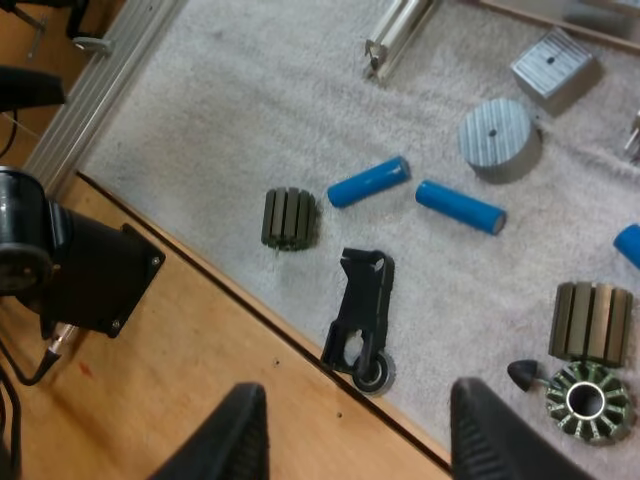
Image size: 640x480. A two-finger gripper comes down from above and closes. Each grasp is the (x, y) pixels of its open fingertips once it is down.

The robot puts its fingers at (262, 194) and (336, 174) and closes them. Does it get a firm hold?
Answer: No

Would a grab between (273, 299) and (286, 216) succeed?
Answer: No

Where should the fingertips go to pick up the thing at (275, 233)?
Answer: [[290, 264], [304, 182]]

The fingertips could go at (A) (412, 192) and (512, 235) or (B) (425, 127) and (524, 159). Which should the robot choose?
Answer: A

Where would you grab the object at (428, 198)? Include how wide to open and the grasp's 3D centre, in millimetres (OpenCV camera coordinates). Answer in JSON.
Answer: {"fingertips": [[409, 201], [520, 220]], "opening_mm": 85, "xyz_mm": [94, -28, 429]}

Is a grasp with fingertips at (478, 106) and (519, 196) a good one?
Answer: Yes

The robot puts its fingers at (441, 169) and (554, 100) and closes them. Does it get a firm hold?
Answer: No

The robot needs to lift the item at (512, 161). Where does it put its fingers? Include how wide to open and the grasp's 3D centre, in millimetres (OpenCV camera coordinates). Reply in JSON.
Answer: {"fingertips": [[460, 118], [525, 196]], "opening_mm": 84, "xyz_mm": [114, -66, 428]}

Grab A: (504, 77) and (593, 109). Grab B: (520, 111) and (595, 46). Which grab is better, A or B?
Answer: A

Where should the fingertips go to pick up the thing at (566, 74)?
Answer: [[516, 54], [602, 109]]

